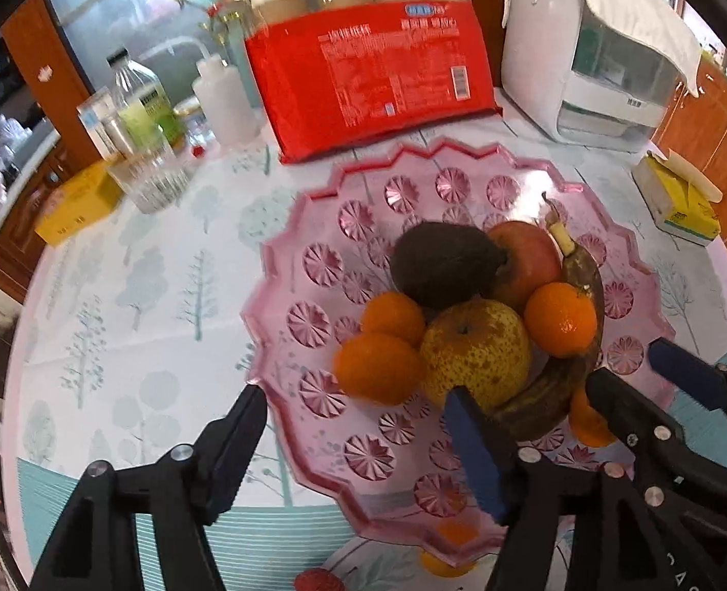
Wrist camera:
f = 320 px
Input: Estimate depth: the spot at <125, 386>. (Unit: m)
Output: Maybe 0.214 metres.
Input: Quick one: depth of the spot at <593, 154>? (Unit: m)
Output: Around 0.322 metres.
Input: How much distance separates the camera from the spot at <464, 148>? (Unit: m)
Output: 0.221 metres, roughly.
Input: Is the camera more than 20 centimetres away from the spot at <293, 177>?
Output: Yes
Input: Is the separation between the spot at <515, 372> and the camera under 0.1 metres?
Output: No
